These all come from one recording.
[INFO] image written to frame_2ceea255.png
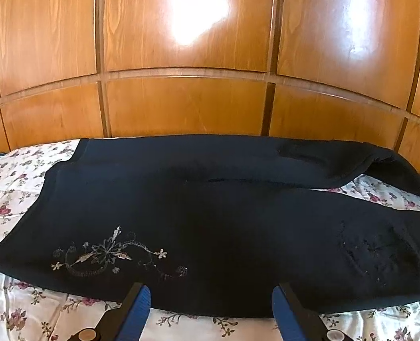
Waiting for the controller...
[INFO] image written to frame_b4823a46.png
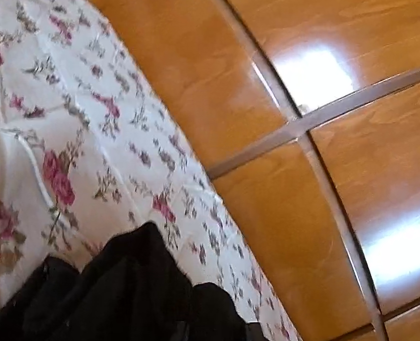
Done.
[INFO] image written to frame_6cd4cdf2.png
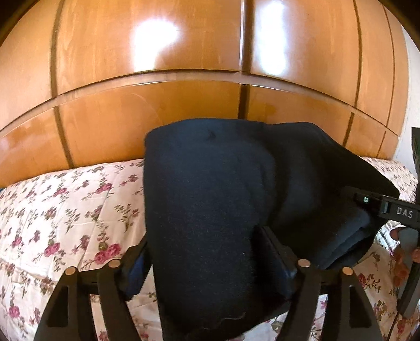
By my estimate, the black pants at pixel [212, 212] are 4.3 inches from the camera.
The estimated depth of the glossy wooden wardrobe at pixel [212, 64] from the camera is 10.7 inches.
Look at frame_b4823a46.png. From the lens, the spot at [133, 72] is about 13.8 inches away.
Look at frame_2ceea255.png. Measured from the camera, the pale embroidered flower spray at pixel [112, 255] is 9.2 inches away.
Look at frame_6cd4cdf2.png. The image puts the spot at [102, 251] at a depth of 5.1 inches.
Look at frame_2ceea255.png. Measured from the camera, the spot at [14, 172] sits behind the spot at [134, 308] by 13.0 inches.
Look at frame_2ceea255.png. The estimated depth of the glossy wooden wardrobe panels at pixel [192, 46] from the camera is 19.3 inches.
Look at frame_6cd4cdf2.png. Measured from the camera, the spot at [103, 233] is 5.9 inches away.
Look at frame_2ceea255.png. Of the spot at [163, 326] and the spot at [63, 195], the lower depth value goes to the spot at [163, 326].
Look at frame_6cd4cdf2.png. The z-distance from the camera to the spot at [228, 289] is 3.0 inches.
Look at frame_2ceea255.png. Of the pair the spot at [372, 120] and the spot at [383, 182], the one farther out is the spot at [372, 120].
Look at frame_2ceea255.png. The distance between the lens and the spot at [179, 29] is 18.6 inches.
